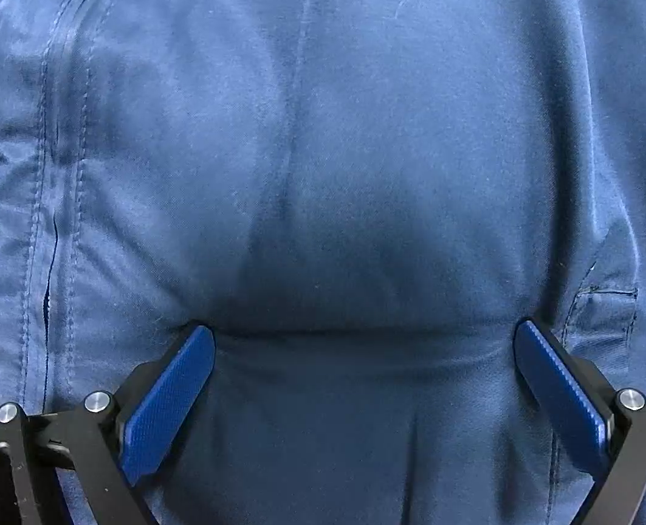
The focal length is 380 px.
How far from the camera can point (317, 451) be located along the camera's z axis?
4.52 inches

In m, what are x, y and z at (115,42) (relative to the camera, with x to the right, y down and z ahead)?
(-0.077, -0.074, 0.101)

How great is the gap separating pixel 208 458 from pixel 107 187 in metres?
0.099

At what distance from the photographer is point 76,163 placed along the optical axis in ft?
0.358

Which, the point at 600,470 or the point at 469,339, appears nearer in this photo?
the point at 600,470

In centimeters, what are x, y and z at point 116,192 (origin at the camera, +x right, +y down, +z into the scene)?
(-7.0, -2.1, 11.1)

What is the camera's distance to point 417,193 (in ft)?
0.344

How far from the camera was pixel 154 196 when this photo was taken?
0.112 metres

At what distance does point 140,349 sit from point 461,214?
115mm

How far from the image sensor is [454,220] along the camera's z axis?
10.6cm

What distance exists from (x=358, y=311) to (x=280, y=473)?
6.4cm

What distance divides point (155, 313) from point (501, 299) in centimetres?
11.3

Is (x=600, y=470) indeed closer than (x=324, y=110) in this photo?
Yes

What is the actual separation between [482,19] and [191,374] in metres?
0.145

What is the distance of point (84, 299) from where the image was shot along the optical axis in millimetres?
115

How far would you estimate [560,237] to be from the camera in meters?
0.104

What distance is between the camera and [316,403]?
11.6 centimetres

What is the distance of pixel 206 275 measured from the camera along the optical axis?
11.4 cm

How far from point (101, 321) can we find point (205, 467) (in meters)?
0.062

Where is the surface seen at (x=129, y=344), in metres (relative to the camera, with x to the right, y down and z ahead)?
(-0.068, 0.030, 0.118)

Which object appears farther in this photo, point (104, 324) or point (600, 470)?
point (104, 324)
